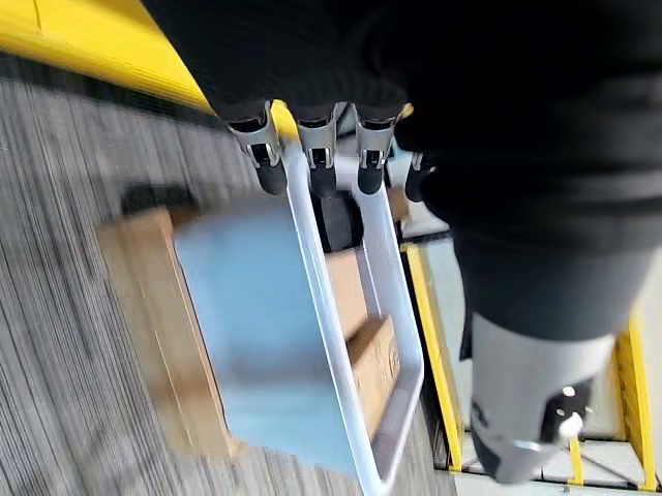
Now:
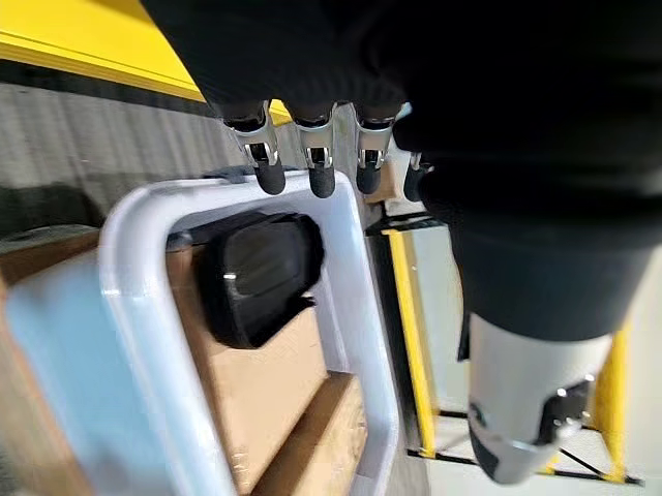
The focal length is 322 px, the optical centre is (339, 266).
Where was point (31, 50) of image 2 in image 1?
hidden
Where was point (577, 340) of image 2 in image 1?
on the gripper
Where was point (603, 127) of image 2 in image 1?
on the gripper
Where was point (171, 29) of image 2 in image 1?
on the gripper
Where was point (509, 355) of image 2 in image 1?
on the gripper
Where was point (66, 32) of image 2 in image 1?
hidden
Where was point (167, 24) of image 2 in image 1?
on the gripper
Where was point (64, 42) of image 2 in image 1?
hidden
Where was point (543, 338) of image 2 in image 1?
on the gripper
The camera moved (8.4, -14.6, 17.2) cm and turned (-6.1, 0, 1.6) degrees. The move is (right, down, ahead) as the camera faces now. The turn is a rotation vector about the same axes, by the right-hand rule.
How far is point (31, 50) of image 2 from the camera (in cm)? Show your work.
In image 1: hidden, so can't triangulate
Depth by eye: about 37.4 cm
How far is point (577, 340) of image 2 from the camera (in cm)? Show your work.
In image 1: it moves with the camera, so can't triangulate
Depth by eye: about 6.5 cm
